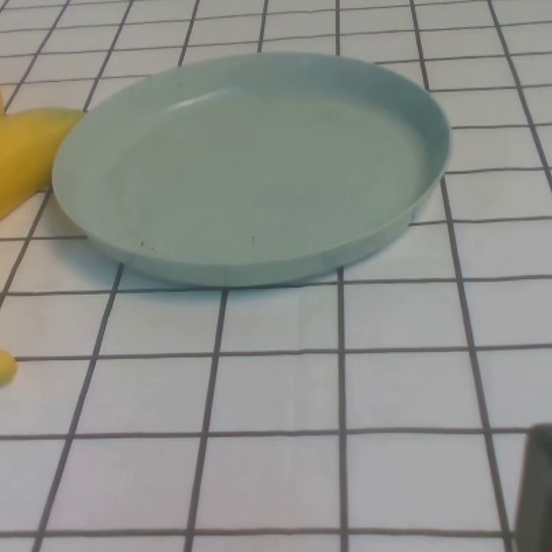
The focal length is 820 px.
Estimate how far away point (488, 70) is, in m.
0.47
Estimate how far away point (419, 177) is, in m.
0.38
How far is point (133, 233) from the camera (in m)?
0.37
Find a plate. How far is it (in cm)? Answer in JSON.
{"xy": [254, 169], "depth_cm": 40.5}
